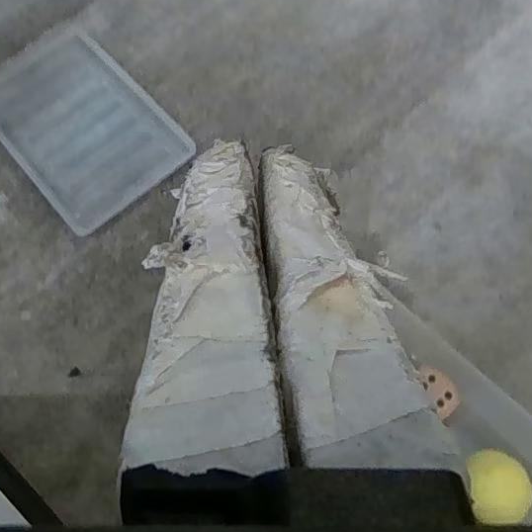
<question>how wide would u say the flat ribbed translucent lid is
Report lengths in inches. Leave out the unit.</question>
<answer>7.3</answer>
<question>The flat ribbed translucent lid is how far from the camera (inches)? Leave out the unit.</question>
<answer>32.2</answer>
